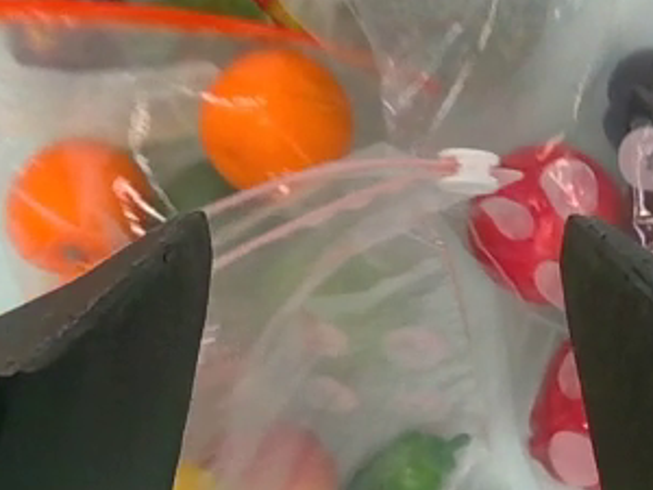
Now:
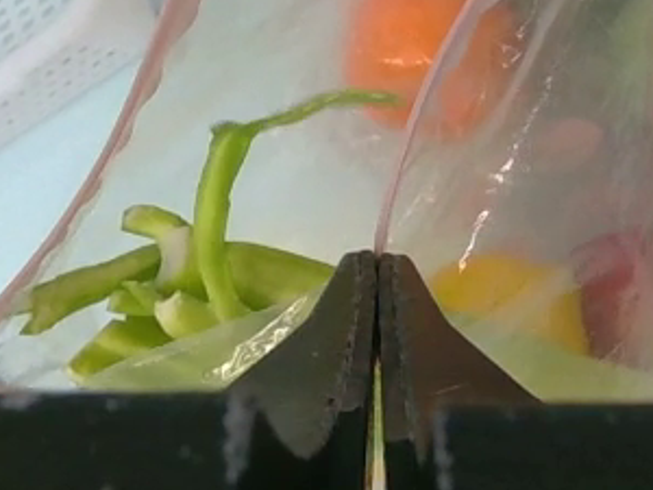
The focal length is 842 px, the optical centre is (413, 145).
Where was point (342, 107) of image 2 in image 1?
hidden
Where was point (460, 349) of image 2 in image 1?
on the gripper
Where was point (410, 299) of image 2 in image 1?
on the gripper
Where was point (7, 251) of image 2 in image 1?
out of view
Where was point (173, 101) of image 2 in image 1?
out of view
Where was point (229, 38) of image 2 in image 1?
out of view
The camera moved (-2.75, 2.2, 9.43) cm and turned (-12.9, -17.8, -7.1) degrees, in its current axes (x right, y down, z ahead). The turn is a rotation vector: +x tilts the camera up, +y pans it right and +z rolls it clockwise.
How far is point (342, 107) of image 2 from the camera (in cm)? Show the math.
In image 1: hidden, so can't triangulate
Depth by eye ≈ 41.4 cm
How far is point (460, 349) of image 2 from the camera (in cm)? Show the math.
In image 1: it moves with the camera, so can't triangulate
Depth by eye ≈ 8.6 cm
